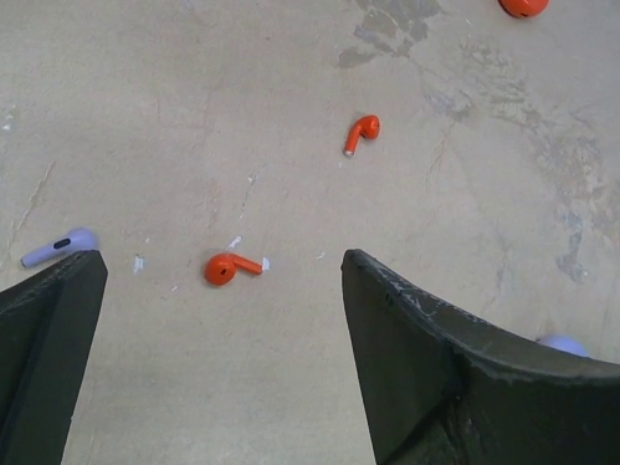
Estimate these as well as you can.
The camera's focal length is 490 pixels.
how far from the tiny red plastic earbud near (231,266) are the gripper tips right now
About 10.4 centimeters.
